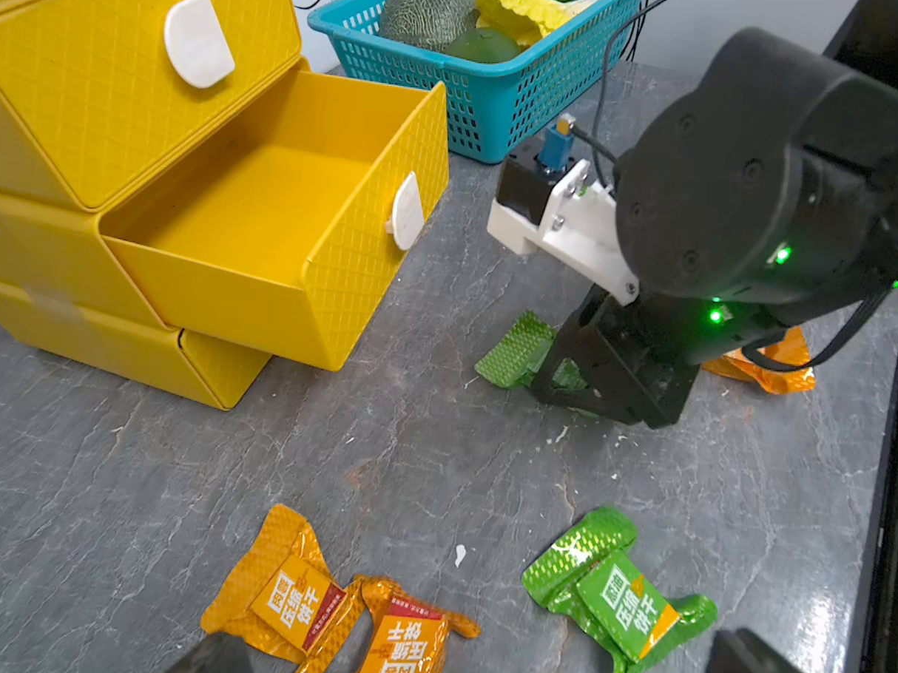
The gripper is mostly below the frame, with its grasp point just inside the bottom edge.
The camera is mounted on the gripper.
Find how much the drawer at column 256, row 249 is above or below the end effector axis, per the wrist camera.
Up: 0.8 cm.
